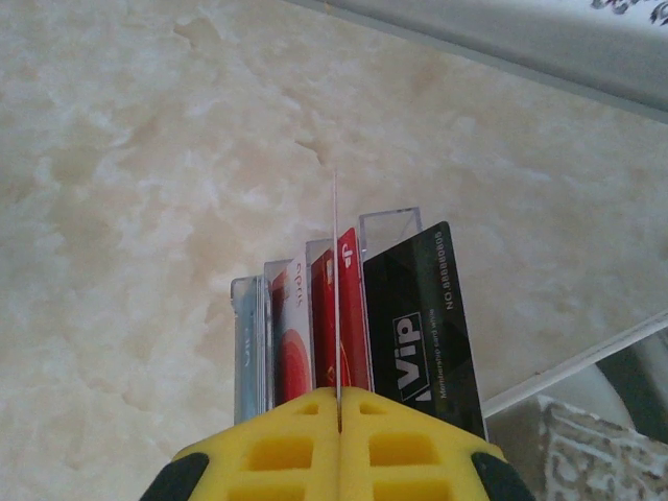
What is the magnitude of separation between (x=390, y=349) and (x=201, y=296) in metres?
0.147

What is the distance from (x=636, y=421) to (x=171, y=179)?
29.7 centimetres

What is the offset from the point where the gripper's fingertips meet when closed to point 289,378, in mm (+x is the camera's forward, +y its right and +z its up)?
(90, -21, -20)

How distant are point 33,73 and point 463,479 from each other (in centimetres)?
42.6

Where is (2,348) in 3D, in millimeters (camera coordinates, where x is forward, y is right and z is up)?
(259, -212, -59)

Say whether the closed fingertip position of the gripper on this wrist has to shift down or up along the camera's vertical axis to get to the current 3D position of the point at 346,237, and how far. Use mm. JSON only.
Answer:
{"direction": "up", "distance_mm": 42}

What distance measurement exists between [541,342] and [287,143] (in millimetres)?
203

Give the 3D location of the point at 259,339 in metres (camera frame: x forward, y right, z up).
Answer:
(0.195, -0.035, -0.040)

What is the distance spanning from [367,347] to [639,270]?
18.7 cm

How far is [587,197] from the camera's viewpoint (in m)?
0.251

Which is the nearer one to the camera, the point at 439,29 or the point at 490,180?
the point at 490,180

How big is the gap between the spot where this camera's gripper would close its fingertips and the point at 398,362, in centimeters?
6.0

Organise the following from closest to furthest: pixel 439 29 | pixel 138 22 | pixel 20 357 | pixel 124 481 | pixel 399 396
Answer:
1. pixel 399 396
2. pixel 124 481
3. pixel 20 357
4. pixel 439 29
5. pixel 138 22

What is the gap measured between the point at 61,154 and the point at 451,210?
0.939 ft

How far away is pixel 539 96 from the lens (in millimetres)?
278

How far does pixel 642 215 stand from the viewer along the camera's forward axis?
244 millimetres

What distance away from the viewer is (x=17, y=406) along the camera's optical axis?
24.6cm

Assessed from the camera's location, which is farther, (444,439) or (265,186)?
(265,186)

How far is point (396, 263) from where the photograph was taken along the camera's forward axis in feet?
0.516

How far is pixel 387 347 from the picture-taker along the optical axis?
6.10 inches

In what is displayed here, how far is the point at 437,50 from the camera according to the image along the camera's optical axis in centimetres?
30.0

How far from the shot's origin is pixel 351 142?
282 millimetres

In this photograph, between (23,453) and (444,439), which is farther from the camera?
(23,453)

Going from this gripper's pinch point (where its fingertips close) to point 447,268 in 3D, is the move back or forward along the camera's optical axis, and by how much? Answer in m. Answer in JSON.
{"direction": "forward", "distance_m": 0.043}

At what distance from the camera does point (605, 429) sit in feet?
0.575

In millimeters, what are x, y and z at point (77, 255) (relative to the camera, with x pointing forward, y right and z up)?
(275, -173, 0)

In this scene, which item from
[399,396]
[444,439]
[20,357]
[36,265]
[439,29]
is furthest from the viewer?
[439,29]
